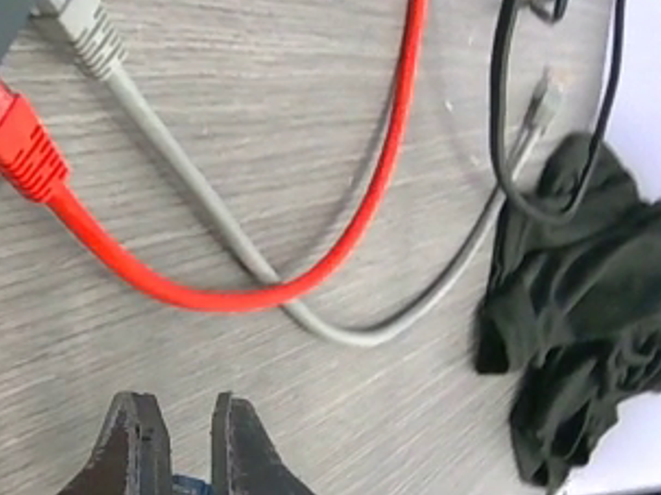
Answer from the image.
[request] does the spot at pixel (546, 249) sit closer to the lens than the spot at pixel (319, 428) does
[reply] No
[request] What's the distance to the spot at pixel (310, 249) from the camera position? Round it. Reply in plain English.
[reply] About 32 cm.
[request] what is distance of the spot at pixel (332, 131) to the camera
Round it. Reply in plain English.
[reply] Around 32 cm.
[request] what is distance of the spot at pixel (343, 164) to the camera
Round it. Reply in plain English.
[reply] It's roughly 33 cm from the lens.
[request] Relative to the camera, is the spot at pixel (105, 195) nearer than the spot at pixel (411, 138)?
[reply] Yes
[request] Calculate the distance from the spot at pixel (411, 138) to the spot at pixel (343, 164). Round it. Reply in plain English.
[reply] 6 cm
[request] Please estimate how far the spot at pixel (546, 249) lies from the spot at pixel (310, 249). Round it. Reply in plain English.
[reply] Somewhere around 25 cm.
